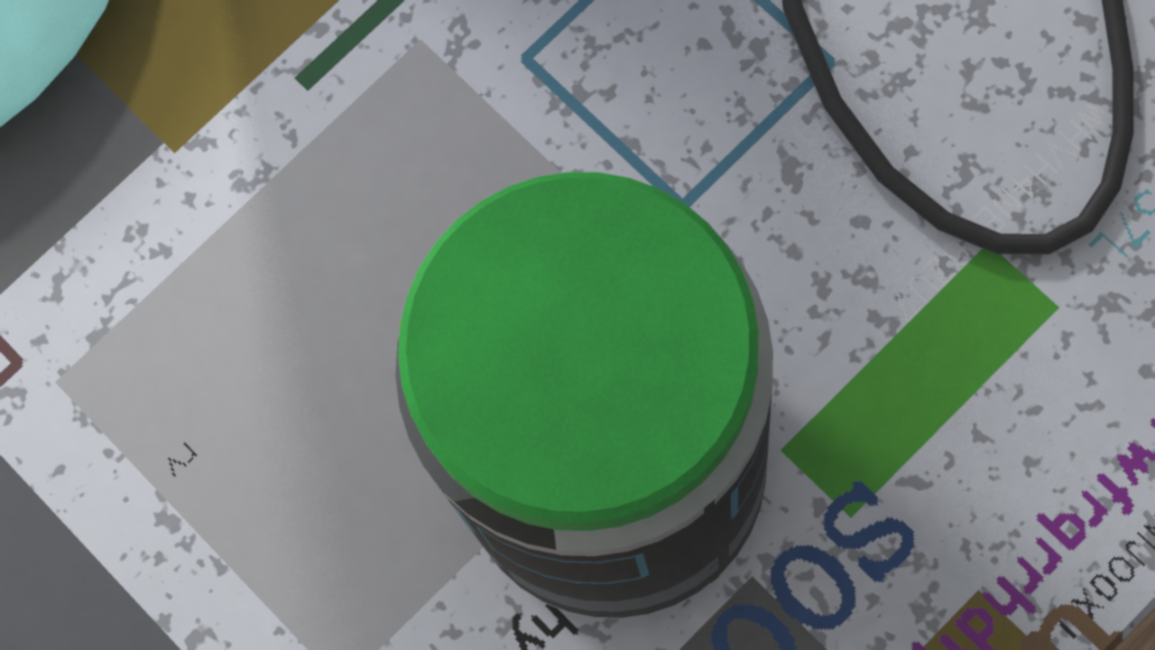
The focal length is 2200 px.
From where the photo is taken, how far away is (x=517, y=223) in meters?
0.47

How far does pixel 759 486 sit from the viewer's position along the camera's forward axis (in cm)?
54.8

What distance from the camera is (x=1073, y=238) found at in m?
0.61

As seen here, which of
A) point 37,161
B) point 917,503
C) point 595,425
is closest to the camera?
point 595,425

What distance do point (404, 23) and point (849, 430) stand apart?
176 mm

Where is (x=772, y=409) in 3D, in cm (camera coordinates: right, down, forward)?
(5.4, 2.3, 60.7)

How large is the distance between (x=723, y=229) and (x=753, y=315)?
0.16 m

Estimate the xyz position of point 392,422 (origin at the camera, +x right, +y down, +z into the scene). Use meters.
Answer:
(-0.051, 0.027, 0.613)

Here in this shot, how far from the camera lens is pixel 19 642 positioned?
606 millimetres

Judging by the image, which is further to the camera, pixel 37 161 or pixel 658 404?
pixel 37 161

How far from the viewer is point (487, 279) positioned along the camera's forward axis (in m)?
0.47

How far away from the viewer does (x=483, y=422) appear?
460 mm

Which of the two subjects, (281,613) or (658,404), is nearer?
(658,404)

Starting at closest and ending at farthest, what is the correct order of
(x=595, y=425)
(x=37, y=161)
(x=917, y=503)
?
(x=595, y=425), (x=917, y=503), (x=37, y=161)

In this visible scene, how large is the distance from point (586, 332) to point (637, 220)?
0.03 meters

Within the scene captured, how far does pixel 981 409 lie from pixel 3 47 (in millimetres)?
298

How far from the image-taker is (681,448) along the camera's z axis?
1.496 feet

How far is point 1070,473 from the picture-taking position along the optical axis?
59.7cm

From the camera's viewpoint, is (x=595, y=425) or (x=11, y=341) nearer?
(x=595, y=425)

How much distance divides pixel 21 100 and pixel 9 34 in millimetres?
24

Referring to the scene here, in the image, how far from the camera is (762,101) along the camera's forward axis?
24.77 inches

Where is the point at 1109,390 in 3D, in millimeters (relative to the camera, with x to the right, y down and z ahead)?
(145, 18, 602)

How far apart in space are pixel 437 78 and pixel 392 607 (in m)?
0.15
